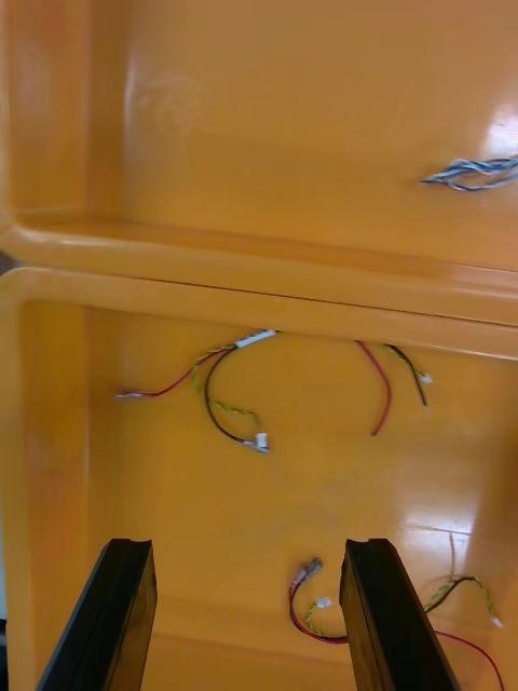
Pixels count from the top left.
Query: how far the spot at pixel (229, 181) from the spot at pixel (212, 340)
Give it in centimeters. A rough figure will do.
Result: I'd say 9 centimeters.
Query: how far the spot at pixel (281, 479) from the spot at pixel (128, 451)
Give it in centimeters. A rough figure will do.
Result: I'd say 10 centimeters.
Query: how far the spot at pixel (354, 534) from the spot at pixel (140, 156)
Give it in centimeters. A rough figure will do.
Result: I'd say 27 centimeters.
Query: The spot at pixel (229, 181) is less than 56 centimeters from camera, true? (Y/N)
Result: Y.
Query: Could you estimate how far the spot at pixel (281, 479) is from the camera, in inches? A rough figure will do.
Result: Roughly 11 inches from the viewpoint.
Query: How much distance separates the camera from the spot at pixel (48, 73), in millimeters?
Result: Roughly 189 millimeters.
